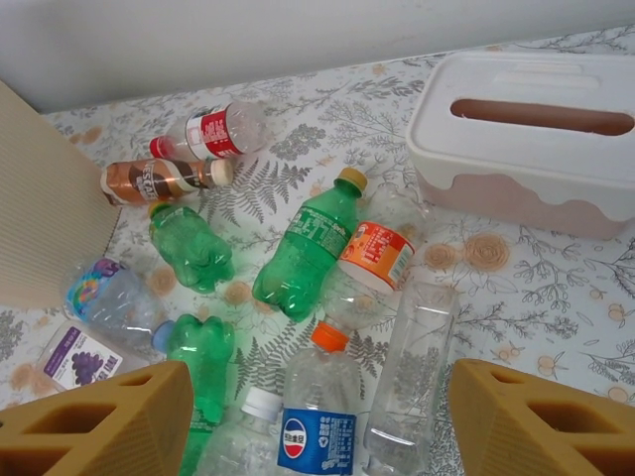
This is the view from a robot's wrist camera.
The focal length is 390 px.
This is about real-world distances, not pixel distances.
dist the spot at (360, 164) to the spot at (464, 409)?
That's roughly 38.6cm.
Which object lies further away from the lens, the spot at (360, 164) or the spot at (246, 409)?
I'd go with the spot at (360, 164).
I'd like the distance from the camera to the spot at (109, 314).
Close to 41.0cm.
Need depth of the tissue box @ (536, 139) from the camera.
30.0cm, roughly.
